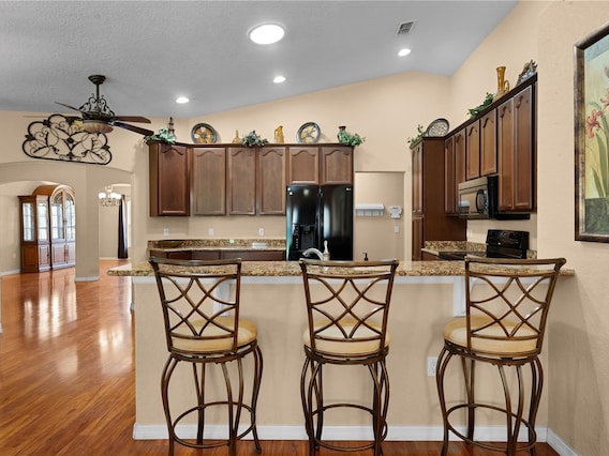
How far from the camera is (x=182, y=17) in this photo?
286cm

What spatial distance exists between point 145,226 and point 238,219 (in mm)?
1306

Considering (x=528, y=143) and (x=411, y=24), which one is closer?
(x=528, y=143)

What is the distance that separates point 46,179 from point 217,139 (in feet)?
14.3

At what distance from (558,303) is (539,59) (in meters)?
1.46

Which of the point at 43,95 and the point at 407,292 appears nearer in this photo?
the point at 407,292

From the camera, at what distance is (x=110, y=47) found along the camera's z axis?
3156 mm

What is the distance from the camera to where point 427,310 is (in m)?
2.10

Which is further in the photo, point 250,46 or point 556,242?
point 250,46

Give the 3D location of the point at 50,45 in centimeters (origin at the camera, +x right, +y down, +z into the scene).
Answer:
(-208, -150, 306)

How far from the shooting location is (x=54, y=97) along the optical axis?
4.21 meters

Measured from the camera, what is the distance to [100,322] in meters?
4.77

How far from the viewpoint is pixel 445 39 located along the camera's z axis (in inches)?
165

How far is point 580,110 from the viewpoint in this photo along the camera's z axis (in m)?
1.79

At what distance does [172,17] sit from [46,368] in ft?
10.4

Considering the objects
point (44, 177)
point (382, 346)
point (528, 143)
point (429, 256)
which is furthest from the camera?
point (44, 177)

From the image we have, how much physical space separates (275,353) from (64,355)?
264cm

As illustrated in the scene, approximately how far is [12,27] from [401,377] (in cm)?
367

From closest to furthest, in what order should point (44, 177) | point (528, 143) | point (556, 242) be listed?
point (556, 242) → point (528, 143) → point (44, 177)

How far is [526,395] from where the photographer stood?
6.78ft

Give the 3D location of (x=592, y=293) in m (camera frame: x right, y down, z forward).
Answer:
(1.45, 0.33, 1.78)

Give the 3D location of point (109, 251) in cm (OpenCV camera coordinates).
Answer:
(-627, 74, 1193)

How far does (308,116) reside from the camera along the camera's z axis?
5.52 metres
